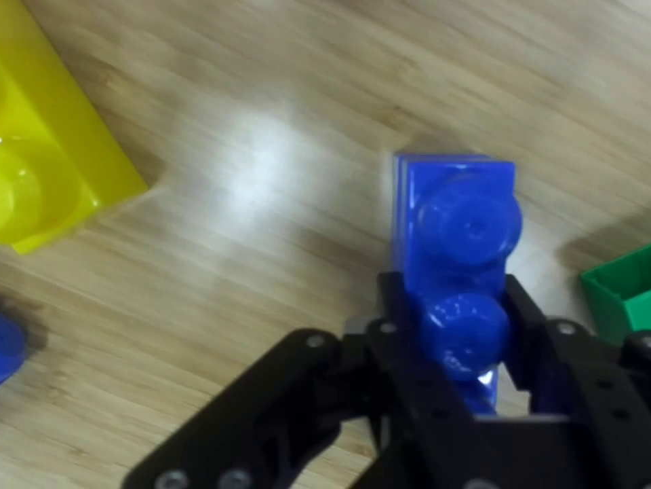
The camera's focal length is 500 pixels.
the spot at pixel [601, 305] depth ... 178 mm.
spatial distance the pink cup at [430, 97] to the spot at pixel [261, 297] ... Not in the image.
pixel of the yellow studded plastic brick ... [35, 128]
